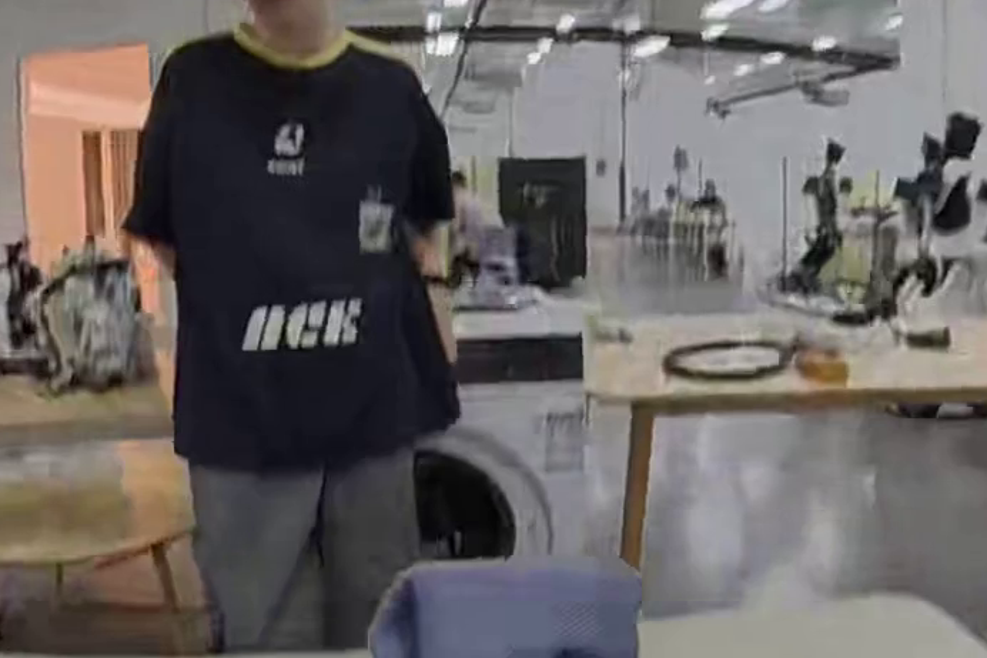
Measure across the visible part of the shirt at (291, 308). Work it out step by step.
True size ≈ 58.6 cm
Endpoints: (287, 63), (295, 470)
Apparent size = √((295 − 287)² + (470 − 63)²) = 407 px
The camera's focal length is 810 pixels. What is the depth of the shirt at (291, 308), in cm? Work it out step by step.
Depth = focal length × true size ÷ apparent size = 810 × 58.6 ÷ 407 = 116.6 cm
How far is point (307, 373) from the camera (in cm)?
112.6
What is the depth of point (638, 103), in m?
7.092
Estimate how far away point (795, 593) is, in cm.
223.5
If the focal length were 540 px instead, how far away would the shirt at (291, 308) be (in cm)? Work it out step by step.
Depth = focal length × true size ÷ apparent size = 540 × 58.6 ÷ 407 = 77.7 cm
